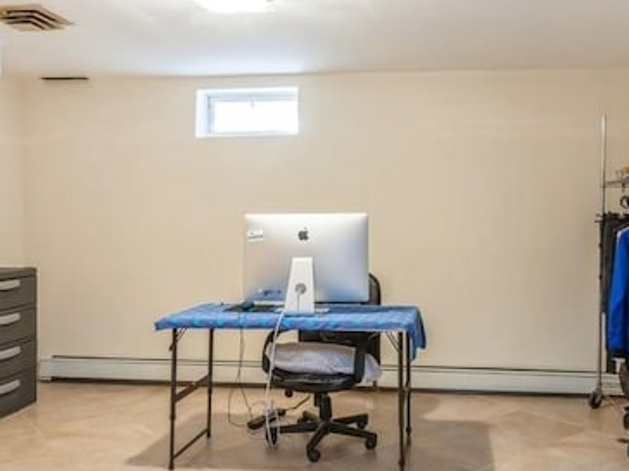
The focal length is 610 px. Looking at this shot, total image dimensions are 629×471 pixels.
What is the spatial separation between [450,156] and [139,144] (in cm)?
243

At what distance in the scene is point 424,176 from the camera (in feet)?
14.7

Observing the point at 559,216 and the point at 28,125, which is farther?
the point at 28,125

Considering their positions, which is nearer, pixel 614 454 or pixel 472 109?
pixel 614 454

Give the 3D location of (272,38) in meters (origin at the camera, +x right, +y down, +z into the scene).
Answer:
(-0.25, -1.20, 3.74)

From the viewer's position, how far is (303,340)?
3.91m

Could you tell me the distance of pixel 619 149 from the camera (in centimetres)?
416

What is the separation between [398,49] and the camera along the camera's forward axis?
3861 millimetres

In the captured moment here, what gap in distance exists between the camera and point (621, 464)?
310 centimetres

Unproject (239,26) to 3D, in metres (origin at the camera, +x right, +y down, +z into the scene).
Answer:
(-0.42, -1.20, 3.53)

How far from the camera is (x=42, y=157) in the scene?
17.0 feet

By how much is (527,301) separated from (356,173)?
1578 mm

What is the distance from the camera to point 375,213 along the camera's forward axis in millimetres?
4575

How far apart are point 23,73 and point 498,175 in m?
3.65

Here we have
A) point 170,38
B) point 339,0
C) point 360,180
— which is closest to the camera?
point 339,0

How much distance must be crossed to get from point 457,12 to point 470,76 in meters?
1.32

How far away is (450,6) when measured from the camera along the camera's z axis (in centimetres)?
302

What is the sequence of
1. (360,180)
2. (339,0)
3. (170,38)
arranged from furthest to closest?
(360,180) → (170,38) → (339,0)

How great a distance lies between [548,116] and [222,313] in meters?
2.70

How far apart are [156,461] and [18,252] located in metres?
2.54

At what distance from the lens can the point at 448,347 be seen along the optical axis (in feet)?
14.7

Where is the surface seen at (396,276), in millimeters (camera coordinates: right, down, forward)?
(622, 308, 4552)

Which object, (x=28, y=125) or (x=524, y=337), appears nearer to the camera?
(x=524, y=337)
